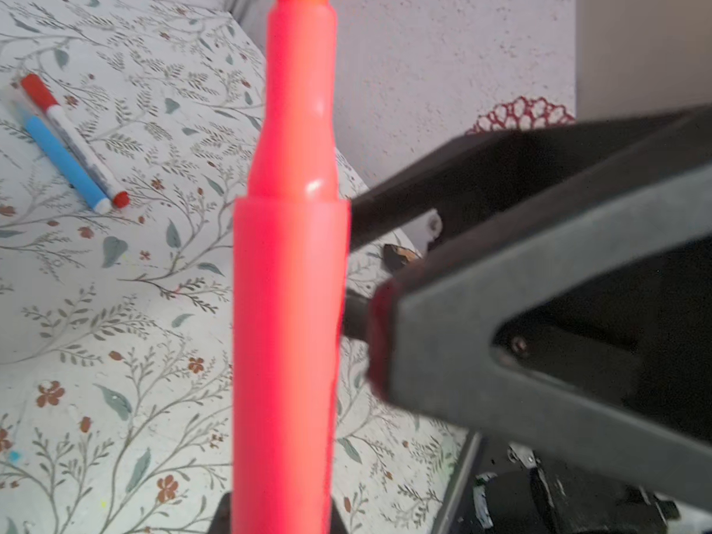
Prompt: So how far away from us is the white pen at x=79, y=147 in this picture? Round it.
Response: 31 cm

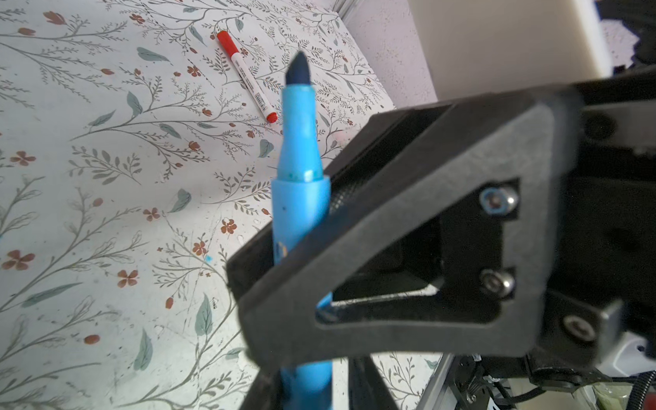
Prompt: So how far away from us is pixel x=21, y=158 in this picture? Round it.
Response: 19 cm

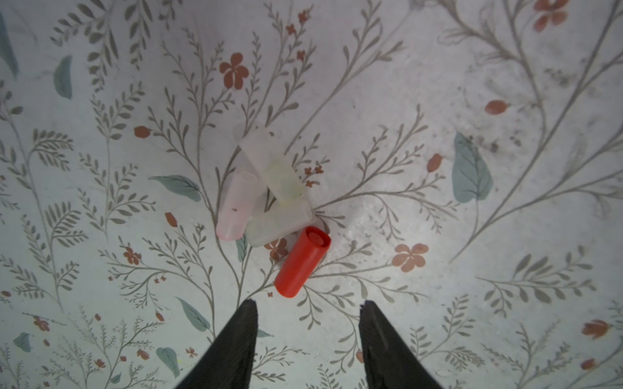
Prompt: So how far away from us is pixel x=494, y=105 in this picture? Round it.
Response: 9 cm

